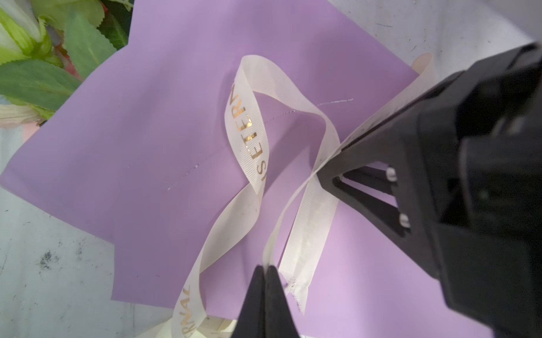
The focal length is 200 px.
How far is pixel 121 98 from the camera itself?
0.431 ft

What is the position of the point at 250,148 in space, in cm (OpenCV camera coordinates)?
(-1.3, -1.2, 12.4)

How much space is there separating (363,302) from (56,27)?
29.8 centimetres

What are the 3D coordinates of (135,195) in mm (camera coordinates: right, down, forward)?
(-97, 18, 138)

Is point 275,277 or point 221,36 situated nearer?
point 275,277

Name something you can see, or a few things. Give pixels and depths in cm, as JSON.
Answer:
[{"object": "cream ribbon", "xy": [249, 137], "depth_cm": 12.3}]

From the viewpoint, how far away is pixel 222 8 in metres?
0.134

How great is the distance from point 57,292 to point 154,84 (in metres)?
0.213

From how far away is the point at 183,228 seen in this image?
0.462 feet

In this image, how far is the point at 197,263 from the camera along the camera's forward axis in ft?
0.454

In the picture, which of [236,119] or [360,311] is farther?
[360,311]

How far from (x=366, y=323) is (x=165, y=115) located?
0.200m

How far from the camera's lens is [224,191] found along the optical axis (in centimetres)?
14.1

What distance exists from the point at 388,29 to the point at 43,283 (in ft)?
1.263

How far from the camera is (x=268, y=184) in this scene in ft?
0.468

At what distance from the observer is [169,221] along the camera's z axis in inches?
5.52

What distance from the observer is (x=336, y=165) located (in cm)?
11.4

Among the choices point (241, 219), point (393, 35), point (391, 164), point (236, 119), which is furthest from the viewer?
point (393, 35)
